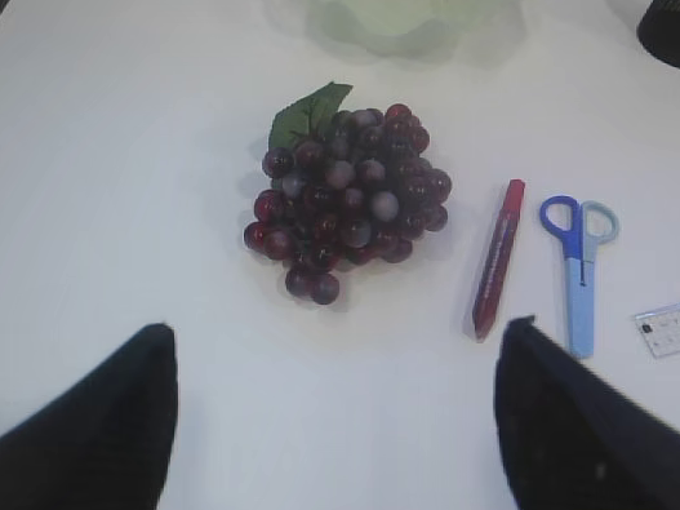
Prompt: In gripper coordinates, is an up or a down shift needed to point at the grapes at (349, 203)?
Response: Move down.

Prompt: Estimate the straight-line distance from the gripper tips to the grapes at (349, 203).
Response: Looks like 251 millimeters.

